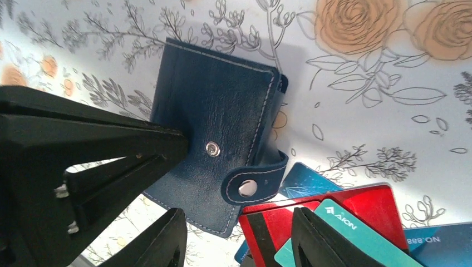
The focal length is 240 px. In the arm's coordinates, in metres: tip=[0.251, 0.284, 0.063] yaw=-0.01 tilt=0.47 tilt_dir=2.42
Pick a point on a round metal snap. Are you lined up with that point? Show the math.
Round metal snap: pixel (248, 187)
Going straight down, the gripper lands at: (262, 194)
Offset right in the picture ≈ -0.005 m
Offset up in the picture ≈ 0.004 m
Picture right, in the arm's axes = (cos(yaw), sin(yaw)) = (cos(-0.01), sin(-0.01)) = (1.000, -0.010)
Picture up, in the arm's axes = (-sin(yaw), cos(yaw)) = (0.010, 1.000)
Move = offset right * picture right + offset up * picture up = -0.005 * (1.000, -0.010) + 0.004 * (0.010, 1.000) = (-0.005, 0.004) m
Target = tip + move = (0.251, 0.284) + (-0.005, 0.004) = (0.246, 0.288) m
Distance to move = sqrt((-0.005)^2 + 0.004^2) = 0.006 m
Lined up (within 0.02 m)? 0.006 < 0.02, so yes
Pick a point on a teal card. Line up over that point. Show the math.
Teal card: pixel (358, 233)
Going straight down, the gripper lands at: (262, 194)
Offset right in the picture ≈ 0.047 m
Offset up in the picture ≈ -0.026 m
Picture right, in the arm's axes = (cos(yaw), sin(yaw)) = (cos(-0.01), sin(-0.01)) = (1.000, -0.010)
Picture up, in the arm's axes = (-sin(yaw), cos(yaw)) = (0.010, 1.000)
Move = offset right * picture right + offset up * picture up = 0.047 * (1.000, -0.010) + (-0.026) * (0.010, 1.000) = (0.047, -0.026) m
Target = tip + move = (0.251, 0.284) + (0.047, -0.026) = (0.298, 0.258) m
Distance to move = sqrt(0.047^2 + (-0.026)^2) = 0.054 m
Lined up before the move (within 0.02 m)? 0.054 >= 0.02, so no
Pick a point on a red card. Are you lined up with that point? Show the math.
Red card: pixel (368, 201)
Going straight down, the gripper lands at: (262, 194)
Offset right in the picture ≈ 0.051 m
Offset up in the picture ≈ -0.006 m
Picture right, in the arm's axes = (cos(yaw), sin(yaw)) = (cos(-0.01), sin(-0.01)) = (1.000, -0.010)
Picture up, in the arm's axes = (-sin(yaw), cos(yaw)) = (0.010, 1.000)
Move = offset right * picture right + offset up * picture up = 0.051 * (1.000, -0.010) + (-0.006) * (0.010, 1.000) = (0.051, -0.007) m
Target = tip + move = (0.251, 0.284) + (0.051, -0.007) = (0.302, 0.277) m
Distance to move = sqrt(0.051^2 + (-0.007)^2) = 0.051 m
Lined up (within 0.02 m)? 0.051 >= 0.02, so no
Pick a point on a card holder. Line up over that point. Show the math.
Card holder: pixel (220, 91)
Going straight down, the gripper lands at: (262, 194)
Offset right in the picture ≈ -0.024 m
Offset up in the picture ≈ 0.052 m
Picture right, in the arm's axes = (cos(yaw), sin(yaw)) = (cos(-0.01), sin(-0.01)) = (1.000, -0.010)
Picture up, in the arm's axes = (-sin(yaw), cos(yaw)) = (0.010, 1.000)
Move = offset right * picture right + offset up * picture up = -0.024 * (1.000, -0.010) + 0.052 * (0.010, 1.000) = (-0.023, 0.052) m
Target = tip + move = (0.251, 0.284) + (-0.023, 0.052) = (0.228, 0.336) m
Distance to move = sqrt((-0.023)^2 + 0.052^2) = 0.057 m
Lined up before the move (within 0.02 m)? 0.057 >= 0.02, so no
